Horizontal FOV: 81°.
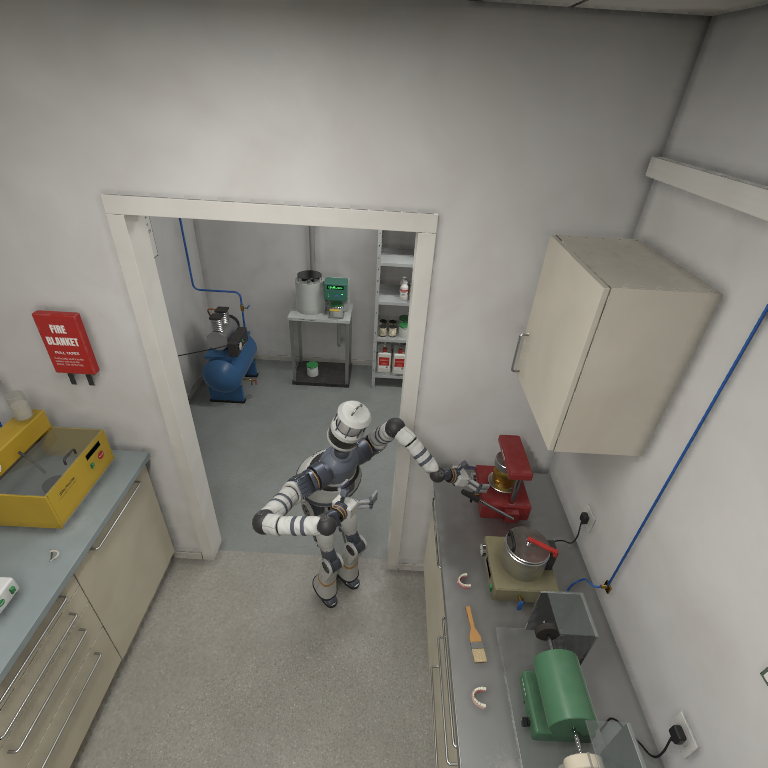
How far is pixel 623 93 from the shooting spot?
4.586 feet

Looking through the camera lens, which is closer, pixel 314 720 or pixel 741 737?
pixel 741 737

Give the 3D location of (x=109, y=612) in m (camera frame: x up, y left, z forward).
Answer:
(-1.053, 1.264, 2.062)

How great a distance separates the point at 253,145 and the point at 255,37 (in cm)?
29.2

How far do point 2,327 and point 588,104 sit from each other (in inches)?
95.34

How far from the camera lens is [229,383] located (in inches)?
153.08

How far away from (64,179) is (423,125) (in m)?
1.267

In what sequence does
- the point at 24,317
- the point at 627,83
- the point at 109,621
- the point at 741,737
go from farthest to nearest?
the point at 109,621 > the point at 24,317 > the point at 627,83 > the point at 741,737

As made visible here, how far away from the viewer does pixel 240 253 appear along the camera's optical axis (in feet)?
13.615

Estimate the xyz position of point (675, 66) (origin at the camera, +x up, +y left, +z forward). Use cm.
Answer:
(96.2, -88.3, 135.7)

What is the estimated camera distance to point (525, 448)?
2225 millimetres

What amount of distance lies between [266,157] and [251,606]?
2314 millimetres

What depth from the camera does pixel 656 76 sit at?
137.2 cm

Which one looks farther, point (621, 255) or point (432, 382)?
point (432, 382)

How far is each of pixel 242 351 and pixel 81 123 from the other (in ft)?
8.792

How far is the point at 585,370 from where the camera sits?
1.323m

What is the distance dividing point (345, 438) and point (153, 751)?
1656mm

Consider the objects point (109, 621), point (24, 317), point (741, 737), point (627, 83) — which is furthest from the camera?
point (109, 621)

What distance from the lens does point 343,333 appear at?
4.588m

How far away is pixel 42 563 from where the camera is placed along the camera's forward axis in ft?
5.708

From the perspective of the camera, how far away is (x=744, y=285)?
1.118 metres

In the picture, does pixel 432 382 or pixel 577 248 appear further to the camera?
pixel 432 382

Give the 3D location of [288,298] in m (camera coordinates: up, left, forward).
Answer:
(0.838, 0.936, 4.388)
